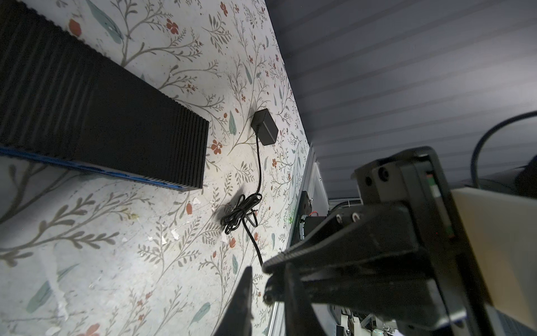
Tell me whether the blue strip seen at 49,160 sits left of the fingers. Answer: yes
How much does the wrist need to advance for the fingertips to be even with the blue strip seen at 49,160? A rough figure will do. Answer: 0.03 meters
